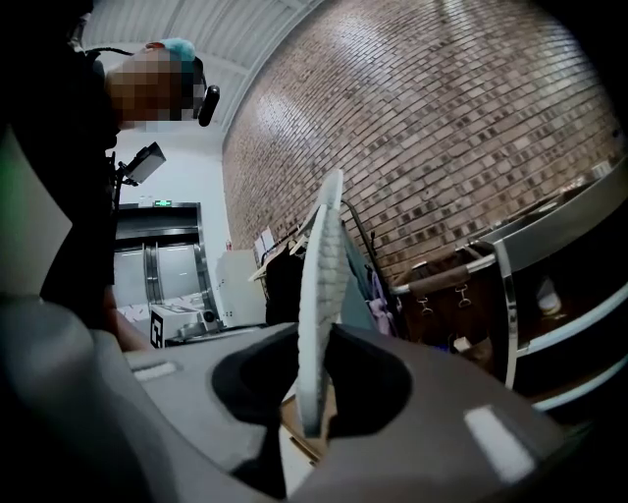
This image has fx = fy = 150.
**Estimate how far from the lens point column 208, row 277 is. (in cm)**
205.3 cm

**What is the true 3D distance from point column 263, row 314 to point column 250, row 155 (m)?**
2.182 m

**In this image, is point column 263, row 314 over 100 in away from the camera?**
no

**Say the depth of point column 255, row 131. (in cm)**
172.1 cm

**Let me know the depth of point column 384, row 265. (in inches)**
32.4 in

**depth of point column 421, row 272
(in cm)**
65.2 cm

